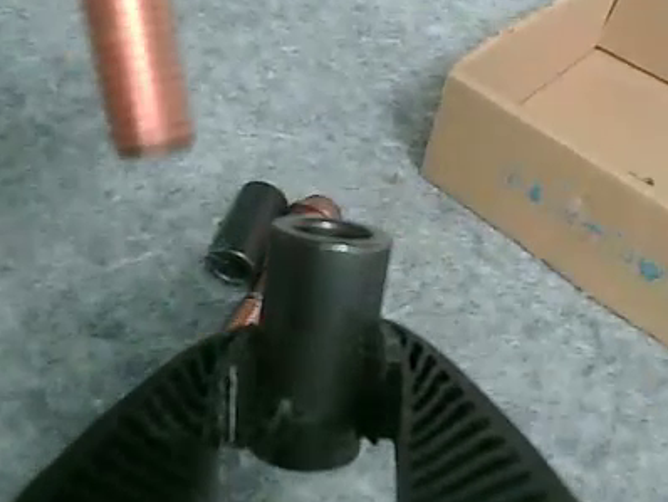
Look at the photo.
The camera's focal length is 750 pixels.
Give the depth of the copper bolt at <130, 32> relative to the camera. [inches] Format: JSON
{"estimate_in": 3.4}

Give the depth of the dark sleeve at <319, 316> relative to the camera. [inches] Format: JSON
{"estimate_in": 4.2}

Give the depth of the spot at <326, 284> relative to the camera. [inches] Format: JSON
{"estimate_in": 4.2}

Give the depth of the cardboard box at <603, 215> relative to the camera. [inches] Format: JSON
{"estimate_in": 9.3}

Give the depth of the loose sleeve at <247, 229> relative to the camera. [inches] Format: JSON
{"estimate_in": 9.4}

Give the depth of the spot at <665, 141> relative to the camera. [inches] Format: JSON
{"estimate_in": 12.7}

